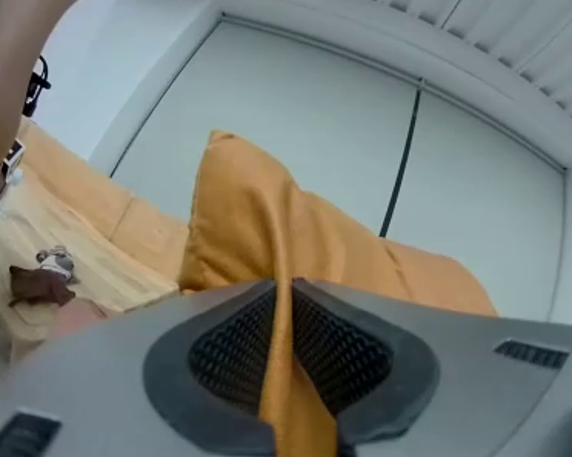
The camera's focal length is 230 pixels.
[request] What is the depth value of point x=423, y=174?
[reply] ~1.38 meters
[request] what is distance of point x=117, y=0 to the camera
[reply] ~1.22 meters
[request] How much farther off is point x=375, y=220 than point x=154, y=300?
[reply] ~0.57 meters
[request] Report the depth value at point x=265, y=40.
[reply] ~1.42 meters
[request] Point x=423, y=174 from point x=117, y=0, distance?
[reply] ~3.12 meters
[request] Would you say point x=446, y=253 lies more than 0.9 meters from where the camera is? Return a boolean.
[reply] True
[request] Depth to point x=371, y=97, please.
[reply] ~1.40 meters
